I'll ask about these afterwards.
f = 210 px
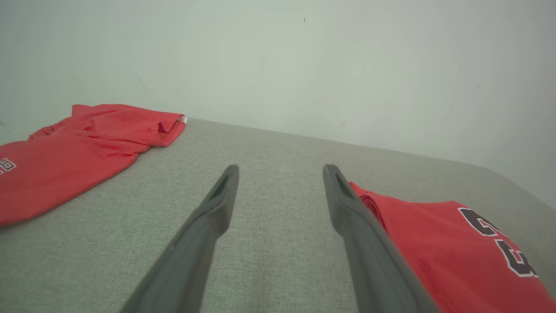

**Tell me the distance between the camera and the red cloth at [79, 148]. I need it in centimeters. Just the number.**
25.4

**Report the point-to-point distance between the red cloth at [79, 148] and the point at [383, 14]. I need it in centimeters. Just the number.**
69.2

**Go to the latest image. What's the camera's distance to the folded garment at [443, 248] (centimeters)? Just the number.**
20.1

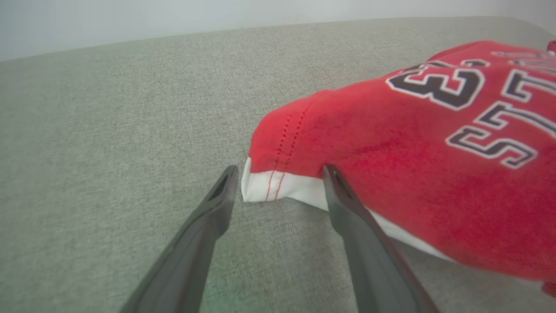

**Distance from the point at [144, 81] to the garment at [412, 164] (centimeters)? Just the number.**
19.6

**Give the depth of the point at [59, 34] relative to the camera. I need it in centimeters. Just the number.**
29.2

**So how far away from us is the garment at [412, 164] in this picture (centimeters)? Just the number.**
8.7

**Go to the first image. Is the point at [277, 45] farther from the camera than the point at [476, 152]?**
No.

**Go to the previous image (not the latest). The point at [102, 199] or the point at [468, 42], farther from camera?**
point at [468, 42]

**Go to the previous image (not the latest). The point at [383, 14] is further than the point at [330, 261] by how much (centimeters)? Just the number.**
31.1

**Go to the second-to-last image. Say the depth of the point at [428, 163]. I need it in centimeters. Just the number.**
48.2

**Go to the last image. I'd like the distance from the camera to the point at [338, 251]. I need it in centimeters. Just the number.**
10.6

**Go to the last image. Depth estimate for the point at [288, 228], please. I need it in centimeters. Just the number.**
10.9

